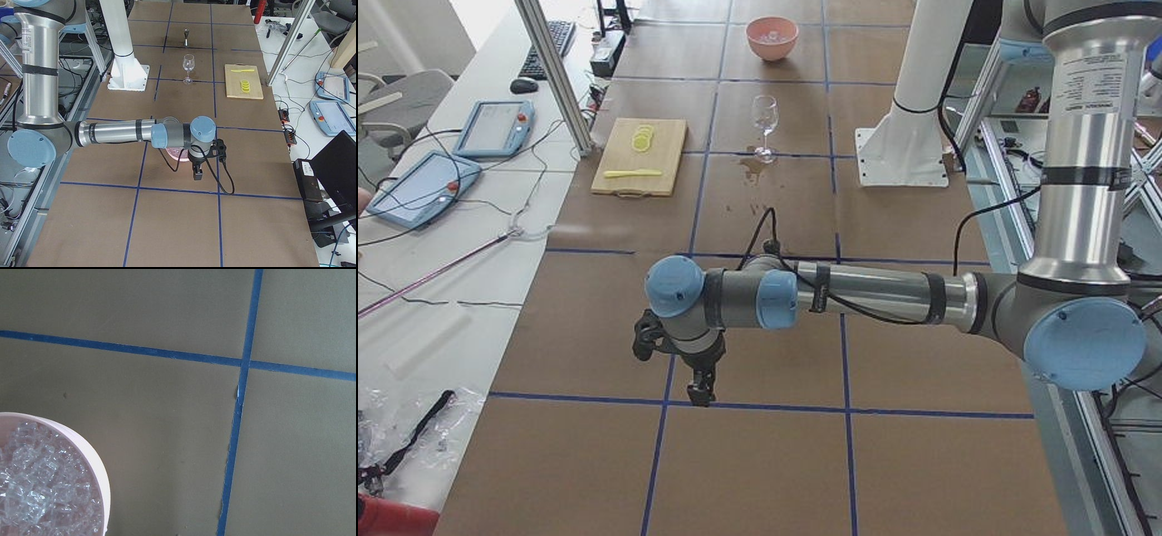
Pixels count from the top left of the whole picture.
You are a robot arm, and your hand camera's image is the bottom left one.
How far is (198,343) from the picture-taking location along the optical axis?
33.8 cm

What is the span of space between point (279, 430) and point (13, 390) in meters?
0.365

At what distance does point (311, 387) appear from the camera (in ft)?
1.082

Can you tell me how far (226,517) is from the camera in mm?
342

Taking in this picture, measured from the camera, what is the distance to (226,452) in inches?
13.35

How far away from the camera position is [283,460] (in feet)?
1.098

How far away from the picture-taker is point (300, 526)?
33.6cm

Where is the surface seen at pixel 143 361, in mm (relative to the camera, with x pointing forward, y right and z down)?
(343, -47, -54)

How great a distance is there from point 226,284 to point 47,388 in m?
0.277

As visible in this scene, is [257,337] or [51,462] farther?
[257,337]

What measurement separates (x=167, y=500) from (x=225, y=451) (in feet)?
0.335

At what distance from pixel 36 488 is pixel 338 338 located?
417 mm

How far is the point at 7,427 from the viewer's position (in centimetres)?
29.4

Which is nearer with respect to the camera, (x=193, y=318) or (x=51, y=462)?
(x=51, y=462)

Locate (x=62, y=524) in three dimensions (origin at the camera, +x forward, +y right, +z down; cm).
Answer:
(30.8, -13.9, 14.8)

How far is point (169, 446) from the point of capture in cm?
34.4

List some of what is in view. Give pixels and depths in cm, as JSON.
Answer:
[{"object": "bowl", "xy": [104, 492], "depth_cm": 26.5}]
